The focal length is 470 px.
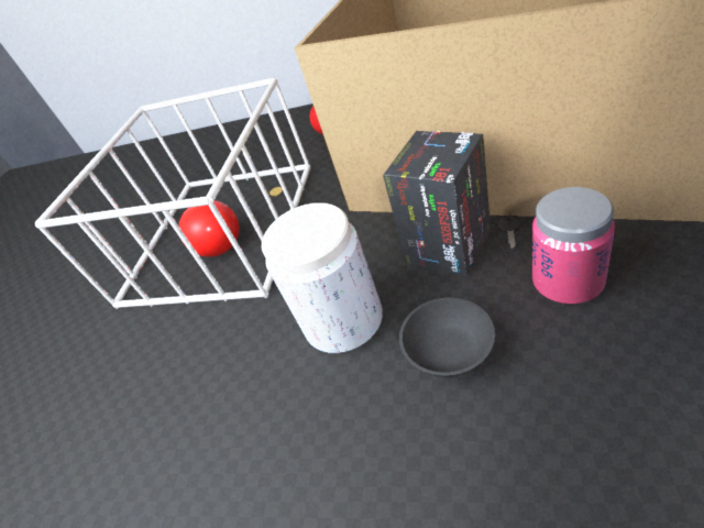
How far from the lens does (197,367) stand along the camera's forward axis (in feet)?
1.659

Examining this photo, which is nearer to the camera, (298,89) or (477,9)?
(477,9)

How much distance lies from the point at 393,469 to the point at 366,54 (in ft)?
1.255

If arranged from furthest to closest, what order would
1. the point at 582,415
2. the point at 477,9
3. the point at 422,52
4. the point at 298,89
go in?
the point at 298,89, the point at 477,9, the point at 422,52, the point at 582,415

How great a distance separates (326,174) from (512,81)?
0.339 m

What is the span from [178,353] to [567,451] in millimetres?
402

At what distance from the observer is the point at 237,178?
30.04 inches

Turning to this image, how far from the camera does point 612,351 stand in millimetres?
396

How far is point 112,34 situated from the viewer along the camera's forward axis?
1.094 meters

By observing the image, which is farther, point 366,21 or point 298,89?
point 298,89

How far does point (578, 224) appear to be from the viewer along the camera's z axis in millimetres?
379

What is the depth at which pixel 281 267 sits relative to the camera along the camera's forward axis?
392 mm

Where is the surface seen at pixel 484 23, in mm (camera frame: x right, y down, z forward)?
(115, -208, 403)

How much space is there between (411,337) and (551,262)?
0.142 meters

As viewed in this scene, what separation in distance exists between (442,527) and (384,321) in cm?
19.8

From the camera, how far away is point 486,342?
0.414 m

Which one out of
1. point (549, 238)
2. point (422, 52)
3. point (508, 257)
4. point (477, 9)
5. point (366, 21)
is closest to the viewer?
point (549, 238)

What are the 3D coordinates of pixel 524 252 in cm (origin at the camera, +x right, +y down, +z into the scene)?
(18.4, -1.2, 49.9)

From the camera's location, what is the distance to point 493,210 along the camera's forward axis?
1.794 ft

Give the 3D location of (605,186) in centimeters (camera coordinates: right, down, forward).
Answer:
(25.9, -7.9, 47.5)

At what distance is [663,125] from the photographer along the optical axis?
41.3cm

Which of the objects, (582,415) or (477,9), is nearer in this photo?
(582,415)

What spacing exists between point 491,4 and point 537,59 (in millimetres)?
311
